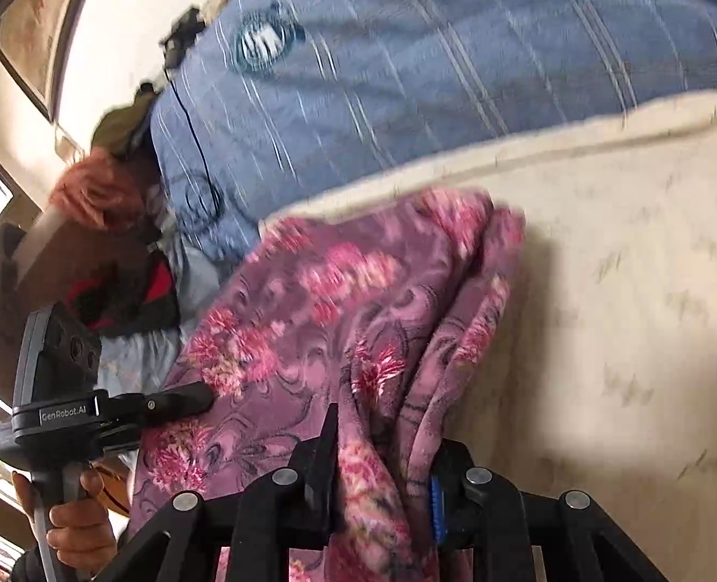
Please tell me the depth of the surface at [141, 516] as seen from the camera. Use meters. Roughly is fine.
0.13 m
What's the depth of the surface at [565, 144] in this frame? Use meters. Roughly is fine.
0.26 m
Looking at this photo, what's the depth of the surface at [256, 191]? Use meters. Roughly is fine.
0.56 m
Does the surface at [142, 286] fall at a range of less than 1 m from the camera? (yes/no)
yes
